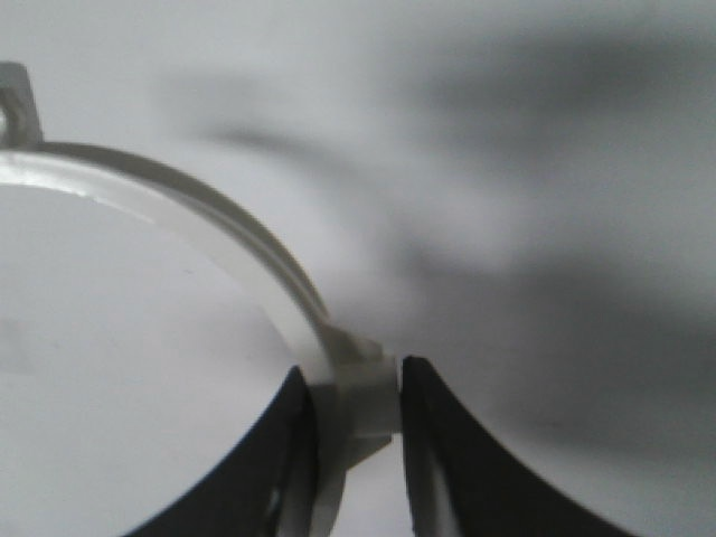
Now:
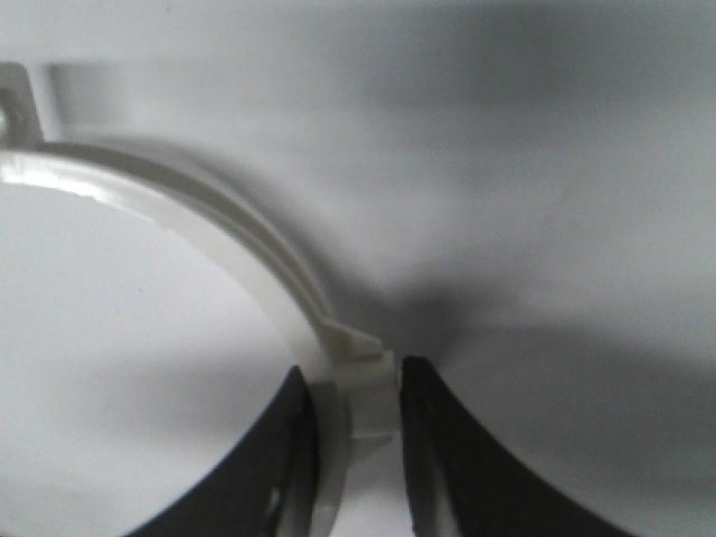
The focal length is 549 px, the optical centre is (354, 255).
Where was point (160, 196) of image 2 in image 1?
moved
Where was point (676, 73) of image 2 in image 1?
out of view
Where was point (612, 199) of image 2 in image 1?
[310, 23]
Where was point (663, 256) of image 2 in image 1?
[350, 71]
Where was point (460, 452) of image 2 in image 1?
on the gripper
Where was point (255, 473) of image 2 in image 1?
on the gripper
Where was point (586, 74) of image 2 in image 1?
out of view
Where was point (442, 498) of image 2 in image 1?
on the gripper
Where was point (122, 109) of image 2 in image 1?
out of view
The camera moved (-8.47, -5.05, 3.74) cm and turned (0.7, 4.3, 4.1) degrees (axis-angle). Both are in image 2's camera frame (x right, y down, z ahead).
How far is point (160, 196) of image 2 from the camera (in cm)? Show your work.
Same point in image 1: it moved, so can't triangulate
Estimated depth ≈ 11.3 cm
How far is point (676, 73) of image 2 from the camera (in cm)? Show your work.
Same point in image 1: out of view, so can't triangulate
Estimated depth ≈ 11.2 cm
